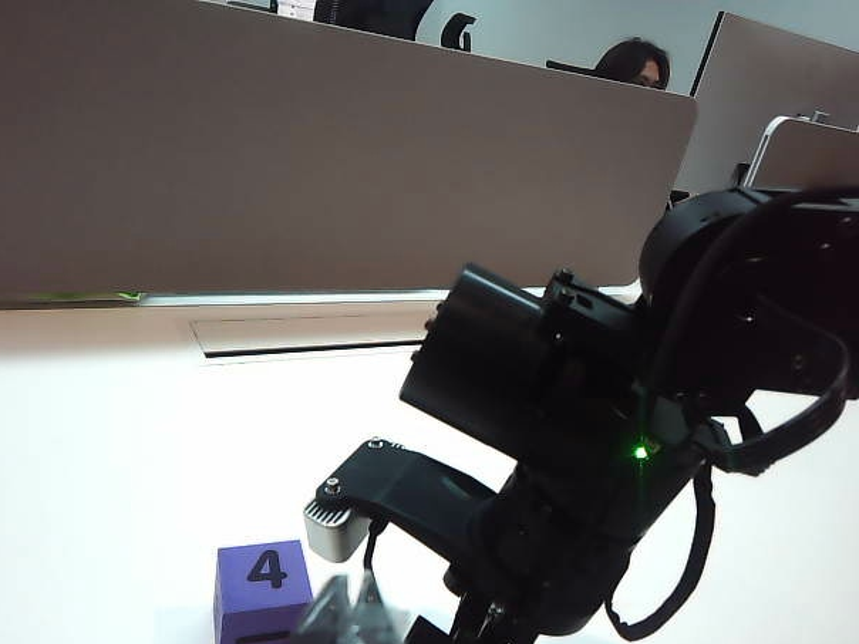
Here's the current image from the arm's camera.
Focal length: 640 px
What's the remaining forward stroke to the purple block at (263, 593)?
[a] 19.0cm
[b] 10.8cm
[a] 19.0cm
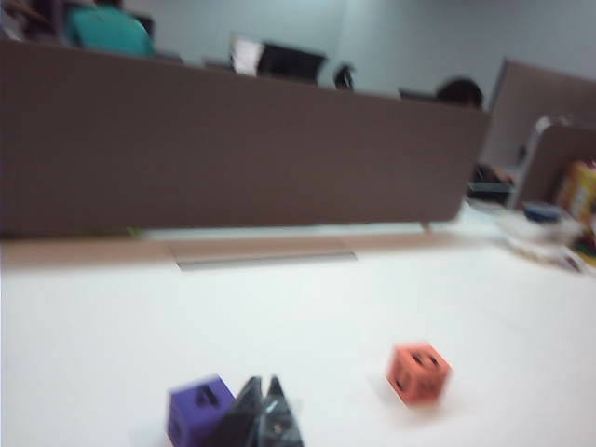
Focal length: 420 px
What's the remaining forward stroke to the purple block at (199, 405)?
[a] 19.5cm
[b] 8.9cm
[a] 19.5cm
